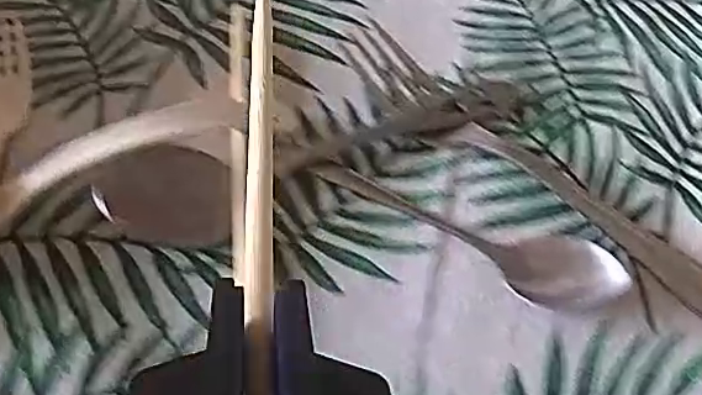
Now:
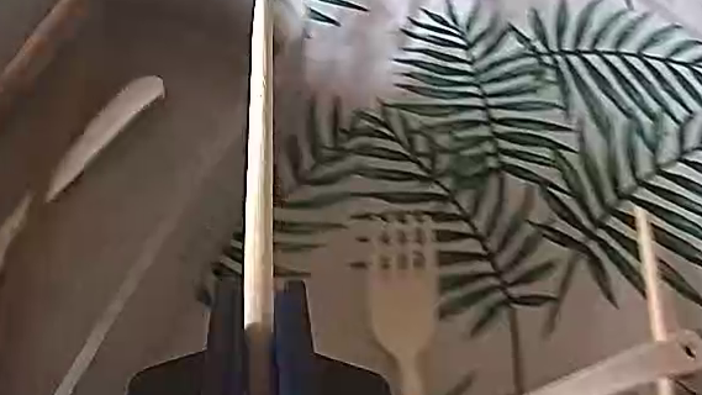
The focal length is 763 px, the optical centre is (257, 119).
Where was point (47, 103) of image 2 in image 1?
out of view
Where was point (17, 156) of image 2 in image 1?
out of view
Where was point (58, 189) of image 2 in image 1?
out of view
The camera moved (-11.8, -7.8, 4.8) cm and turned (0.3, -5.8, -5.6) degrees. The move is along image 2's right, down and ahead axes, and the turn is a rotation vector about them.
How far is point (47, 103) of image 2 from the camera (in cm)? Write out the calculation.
In image 1: out of view, so can't triangulate
Depth ≈ 31.1 cm
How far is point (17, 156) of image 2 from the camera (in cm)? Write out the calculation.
In image 1: out of view, so can't triangulate
Depth ≈ 29.4 cm
